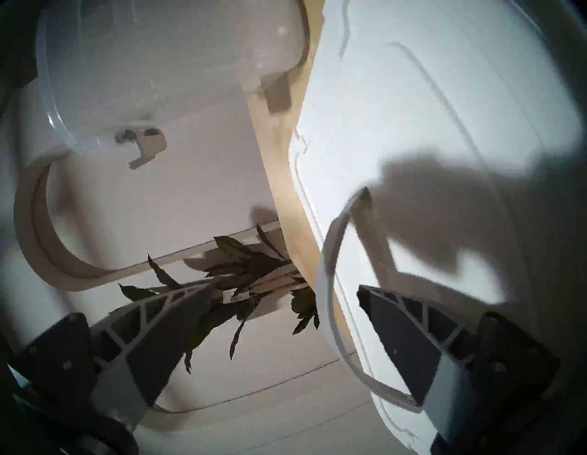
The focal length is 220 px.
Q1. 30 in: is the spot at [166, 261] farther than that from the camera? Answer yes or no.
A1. yes

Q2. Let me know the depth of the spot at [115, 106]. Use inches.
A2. approx. 5 in

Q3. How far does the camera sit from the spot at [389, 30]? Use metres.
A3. approx. 0.07 m

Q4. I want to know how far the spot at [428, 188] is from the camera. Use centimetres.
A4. approx. 9 cm

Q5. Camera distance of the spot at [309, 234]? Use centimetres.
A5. approx. 29 cm

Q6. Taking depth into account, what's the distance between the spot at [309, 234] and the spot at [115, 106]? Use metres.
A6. approx. 0.23 m

